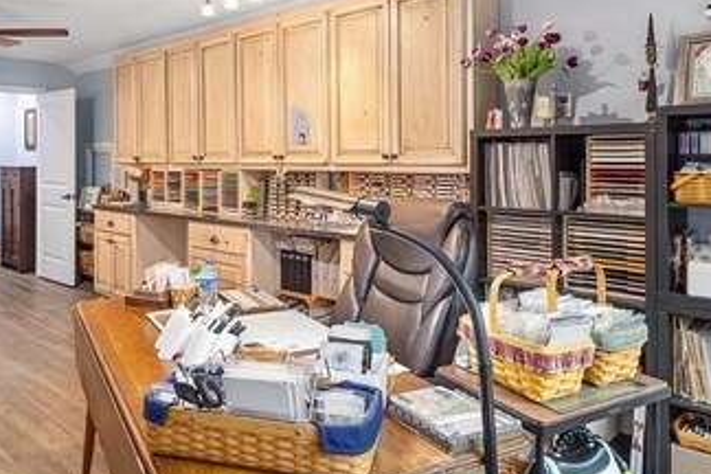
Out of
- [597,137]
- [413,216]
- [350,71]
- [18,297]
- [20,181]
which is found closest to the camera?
[413,216]

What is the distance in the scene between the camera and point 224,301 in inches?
90.4

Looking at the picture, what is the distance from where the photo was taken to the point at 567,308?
1623mm

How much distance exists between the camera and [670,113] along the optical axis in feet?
8.58

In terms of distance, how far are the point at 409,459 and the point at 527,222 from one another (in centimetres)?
205

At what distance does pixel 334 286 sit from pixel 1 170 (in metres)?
5.61

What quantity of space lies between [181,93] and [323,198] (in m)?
4.19

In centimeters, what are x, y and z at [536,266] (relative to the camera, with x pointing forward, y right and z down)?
(297, 81, 12)

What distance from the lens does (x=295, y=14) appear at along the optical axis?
4.11 meters

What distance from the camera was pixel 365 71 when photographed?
377 cm

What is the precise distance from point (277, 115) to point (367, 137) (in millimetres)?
847

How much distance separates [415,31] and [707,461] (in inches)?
95.2

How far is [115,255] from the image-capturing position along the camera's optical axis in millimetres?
5729

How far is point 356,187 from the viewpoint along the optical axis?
172 inches

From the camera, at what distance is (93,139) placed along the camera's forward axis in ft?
22.7

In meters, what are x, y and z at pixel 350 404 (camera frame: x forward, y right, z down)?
(1.23, -0.02, 0.31)

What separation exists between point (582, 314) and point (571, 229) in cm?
158

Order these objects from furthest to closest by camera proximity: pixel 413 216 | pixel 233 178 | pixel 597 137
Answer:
pixel 233 178 > pixel 597 137 > pixel 413 216

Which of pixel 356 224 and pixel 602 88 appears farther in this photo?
pixel 356 224

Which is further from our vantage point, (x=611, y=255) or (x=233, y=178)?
(x=233, y=178)

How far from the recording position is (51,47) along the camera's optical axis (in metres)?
5.86

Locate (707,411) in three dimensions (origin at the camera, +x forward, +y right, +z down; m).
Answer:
(2.69, 1.36, 0.66)
